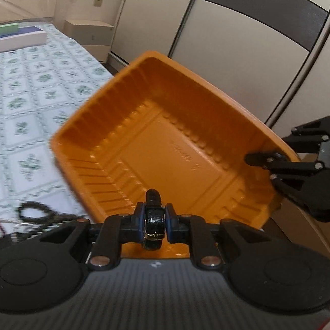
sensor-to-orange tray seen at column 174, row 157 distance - 11 in
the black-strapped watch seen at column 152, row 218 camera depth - 5 in
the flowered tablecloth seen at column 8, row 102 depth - 12 in
